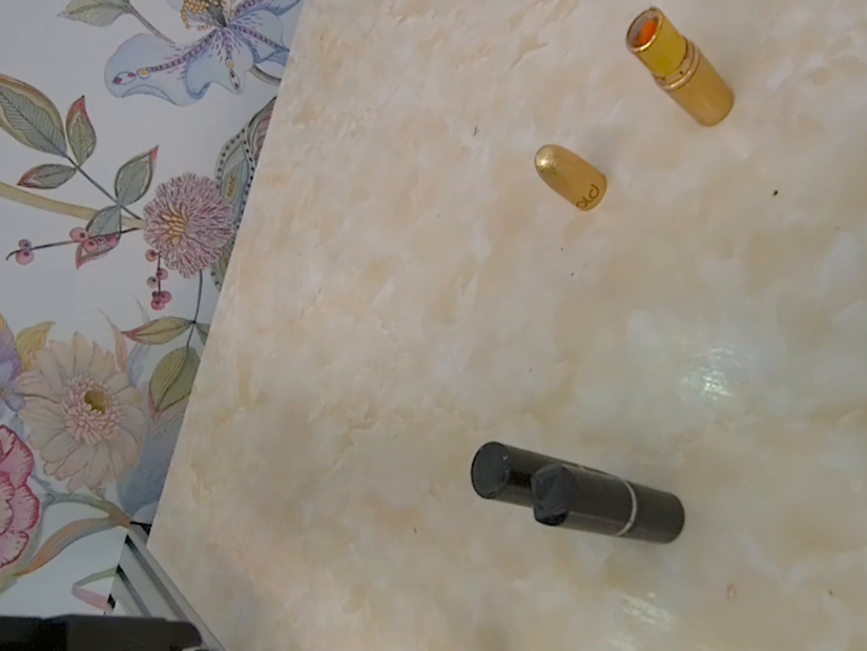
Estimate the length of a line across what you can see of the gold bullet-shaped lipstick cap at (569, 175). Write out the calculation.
True size ≈ 4.0 cm
Opposite edges: (537, 151), (601, 198)
Apparent size = √((601 − 537)² + (198 − 151)²) = 79 px
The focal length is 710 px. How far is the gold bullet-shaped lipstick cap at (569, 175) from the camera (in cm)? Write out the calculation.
Distance = focal length × true size / apparent size = 710 × 4.0 / 79 = 35.9 cm
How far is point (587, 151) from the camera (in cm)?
35.9
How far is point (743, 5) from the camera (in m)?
0.31
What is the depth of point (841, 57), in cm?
27.2
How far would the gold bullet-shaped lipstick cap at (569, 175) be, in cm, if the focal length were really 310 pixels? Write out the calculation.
Distance = focal length × true size / apparent size = 310 × 4.0 / 79 = 15.7 cm
